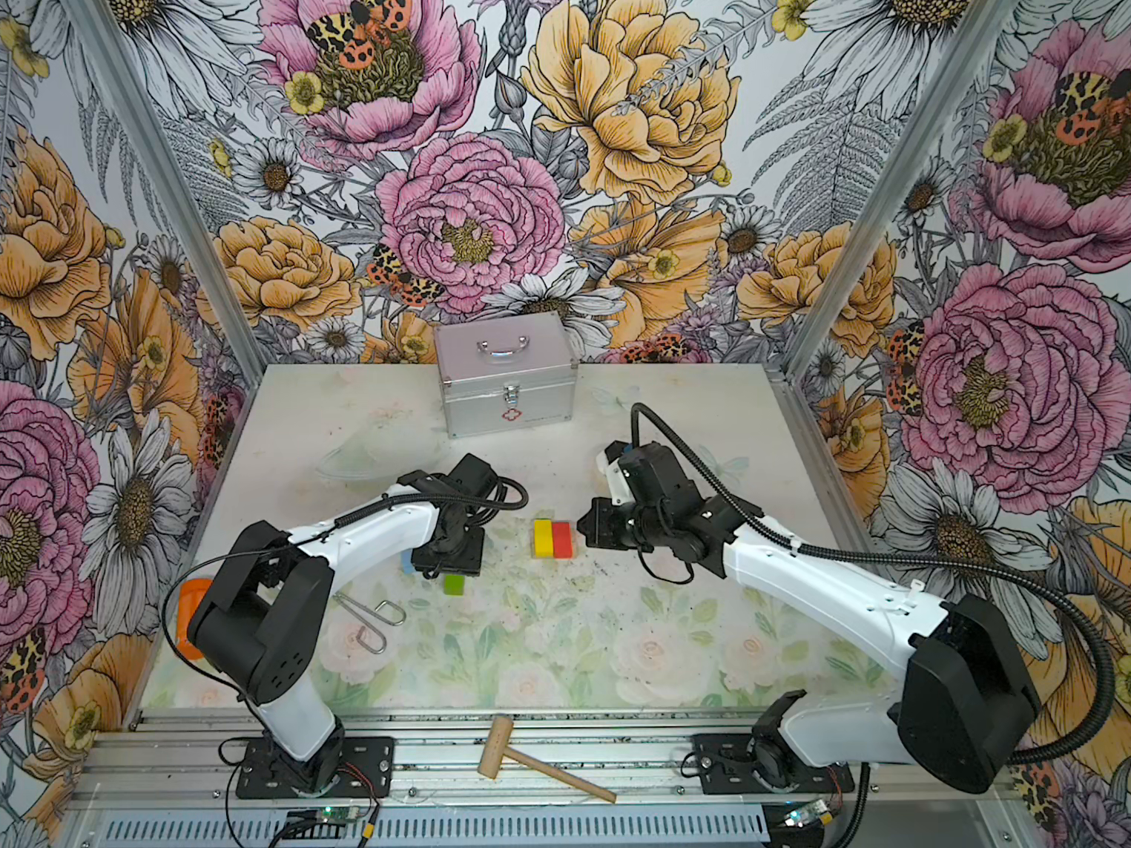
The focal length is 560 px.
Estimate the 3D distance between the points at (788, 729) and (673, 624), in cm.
25.9
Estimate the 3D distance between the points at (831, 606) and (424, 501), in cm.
40.6
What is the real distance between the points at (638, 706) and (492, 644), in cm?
22.8
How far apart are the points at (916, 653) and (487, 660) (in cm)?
56.2
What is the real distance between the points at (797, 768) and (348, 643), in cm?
61.5
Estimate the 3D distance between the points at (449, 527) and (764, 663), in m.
0.55
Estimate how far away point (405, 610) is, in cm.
89.1
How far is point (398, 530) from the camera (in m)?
0.59
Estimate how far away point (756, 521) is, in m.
0.58
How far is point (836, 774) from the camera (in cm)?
74.6
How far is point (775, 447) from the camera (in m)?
1.11
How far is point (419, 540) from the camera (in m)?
0.63
